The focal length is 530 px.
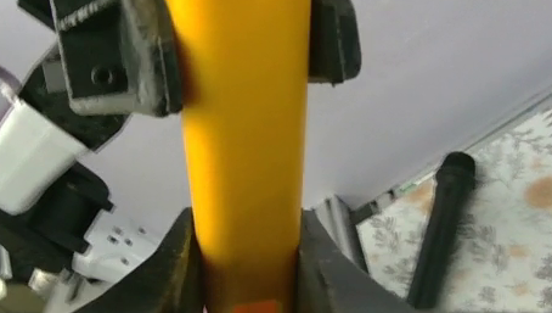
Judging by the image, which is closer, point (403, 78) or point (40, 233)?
point (40, 233)

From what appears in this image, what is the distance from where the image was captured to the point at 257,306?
123 mm

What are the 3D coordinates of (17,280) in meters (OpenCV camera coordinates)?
(-0.315, 0.151, 0.626)

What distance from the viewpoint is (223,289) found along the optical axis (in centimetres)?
12.0

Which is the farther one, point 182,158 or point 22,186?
point 182,158

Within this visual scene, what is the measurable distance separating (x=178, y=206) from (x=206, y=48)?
77.0 cm

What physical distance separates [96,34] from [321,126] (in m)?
0.641

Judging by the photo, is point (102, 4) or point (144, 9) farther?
point (102, 4)

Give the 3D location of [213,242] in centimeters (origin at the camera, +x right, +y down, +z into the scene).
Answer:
(-1.3, 1.8, 11.2)

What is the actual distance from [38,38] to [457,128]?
603mm

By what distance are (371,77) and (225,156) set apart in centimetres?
65.9

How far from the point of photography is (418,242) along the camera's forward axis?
663mm

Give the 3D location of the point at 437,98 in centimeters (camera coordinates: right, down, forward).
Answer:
(22.8, -8.3, 75.7)

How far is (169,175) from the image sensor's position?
803mm

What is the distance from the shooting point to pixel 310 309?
0.306 ft

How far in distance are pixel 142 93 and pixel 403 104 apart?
704 millimetres

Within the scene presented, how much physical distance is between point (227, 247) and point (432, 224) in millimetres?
546

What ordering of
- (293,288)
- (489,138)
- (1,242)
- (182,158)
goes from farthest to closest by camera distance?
(182,158)
(489,138)
(1,242)
(293,288)

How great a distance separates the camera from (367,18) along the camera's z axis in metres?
0.687

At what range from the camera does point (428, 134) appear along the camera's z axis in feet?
2.594

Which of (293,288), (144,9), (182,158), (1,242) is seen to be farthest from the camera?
(182,158)

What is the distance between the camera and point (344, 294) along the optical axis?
86 mm

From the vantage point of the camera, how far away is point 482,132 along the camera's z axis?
2.500 feet
